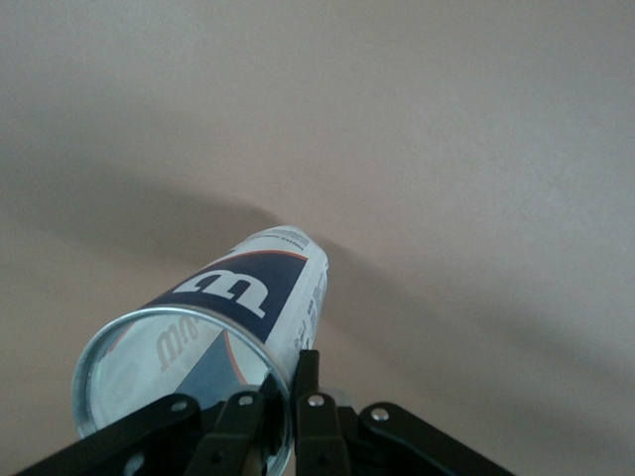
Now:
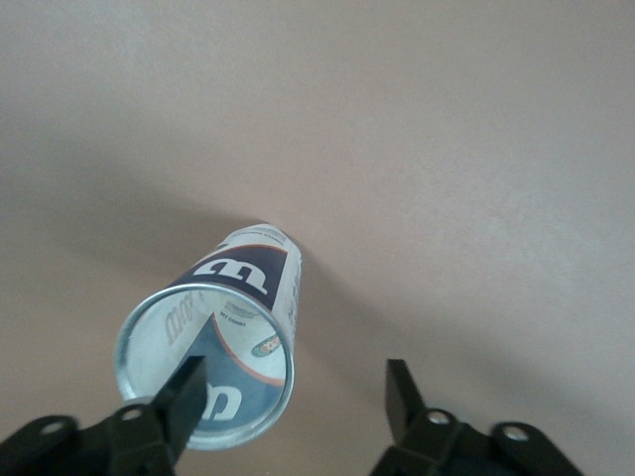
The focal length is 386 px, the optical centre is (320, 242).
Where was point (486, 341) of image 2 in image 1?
[545, 309]
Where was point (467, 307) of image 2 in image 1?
[526, 278]
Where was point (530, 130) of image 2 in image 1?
[589, 97]
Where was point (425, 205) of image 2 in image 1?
[482, 182]
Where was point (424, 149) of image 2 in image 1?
[480, 126]
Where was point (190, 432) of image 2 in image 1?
on the gripper
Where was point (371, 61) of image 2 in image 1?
[425, 41]
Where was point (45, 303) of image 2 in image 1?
[125, 299]
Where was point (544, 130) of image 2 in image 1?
[604, 96]
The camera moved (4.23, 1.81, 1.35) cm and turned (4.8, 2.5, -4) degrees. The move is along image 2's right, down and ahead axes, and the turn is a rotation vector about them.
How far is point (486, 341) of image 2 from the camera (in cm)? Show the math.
Same point in image 1: (545, 309)
Lens distortion: small
With the camera's turn undone = (545, 309) rotated by (-4.8, -2.5, 4) degrees = (521, 356)
Disparity in x = 521 - 486 = 35 px
Pixels from centre = 521 - 320 = 201 px
Depth = (focal length * move right - pixels from centre * move ahead) / disparity = (386 * 4.23 - 201 * 1.35) / 35 = (1632.78 - 271.35) / 35 = 1361.43 / 35 = 38.9 cm
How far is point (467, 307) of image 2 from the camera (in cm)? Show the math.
Same point in image 1: (526, 278)
Lens distortion: small
With the camera's turn undone = (526, 278) rotated by (-4.8, -2.5, 4) degrees = (503, 323)
Disparity in x = 503 - 467 = 36 px
Pixels from centre = 503 - 320 = 183 px
Depth = (focal length * move right - pixels from centre * move ahead) / disparity = (386 * 4.23 - 183 * 1.35) / 36 = (1632.78 - 247.05) / 36 = 1385.73 / 36 = 38.5 cm
